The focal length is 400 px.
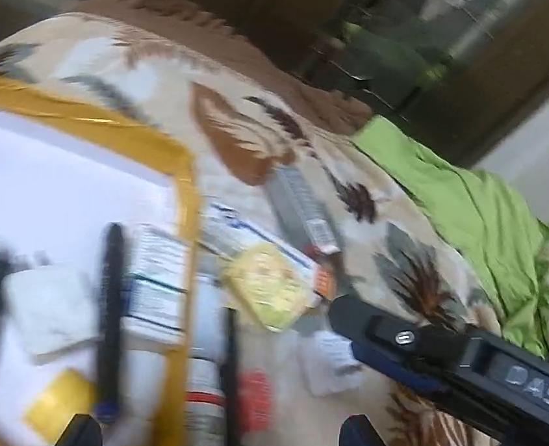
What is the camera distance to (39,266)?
0.643ft

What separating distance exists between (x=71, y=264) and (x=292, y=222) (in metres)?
0.211

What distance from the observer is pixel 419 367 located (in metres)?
0.128

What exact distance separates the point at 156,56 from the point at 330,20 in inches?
25.63

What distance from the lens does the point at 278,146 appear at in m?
0.419

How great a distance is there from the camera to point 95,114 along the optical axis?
0.905 feet

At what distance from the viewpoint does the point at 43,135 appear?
270mm

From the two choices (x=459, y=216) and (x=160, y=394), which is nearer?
(x=160, y=394)

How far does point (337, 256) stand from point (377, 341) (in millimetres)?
240

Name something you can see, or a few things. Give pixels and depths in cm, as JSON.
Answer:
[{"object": "green cloth", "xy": [471, 210], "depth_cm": 55.1}, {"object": "yellow-rimmed tray", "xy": [182, 184], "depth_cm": 29.4}, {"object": "black marker", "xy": [227, 412], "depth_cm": 22.3}, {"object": "yellow tape roll", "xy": [58, 402], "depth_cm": 14.8}, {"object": "yellow card", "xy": [269, 288], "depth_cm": 29.1}, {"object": "medicine box", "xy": [156, 282], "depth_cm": 22.4}]

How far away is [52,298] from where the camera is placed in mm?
190

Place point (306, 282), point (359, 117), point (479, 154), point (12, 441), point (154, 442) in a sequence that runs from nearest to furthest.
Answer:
point (12, 441) < point (154, 442) < point (306, 282) < point (359, 117) < point (479, 154)

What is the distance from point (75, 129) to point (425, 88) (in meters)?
0.977

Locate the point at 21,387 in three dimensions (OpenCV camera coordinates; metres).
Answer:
(-0.134, 0.082, 0.168)

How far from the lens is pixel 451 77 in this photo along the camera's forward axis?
3.204 feet

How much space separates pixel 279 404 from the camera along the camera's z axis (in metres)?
0.267

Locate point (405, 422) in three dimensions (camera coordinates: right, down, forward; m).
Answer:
(0.131, 0.182, 0.334)
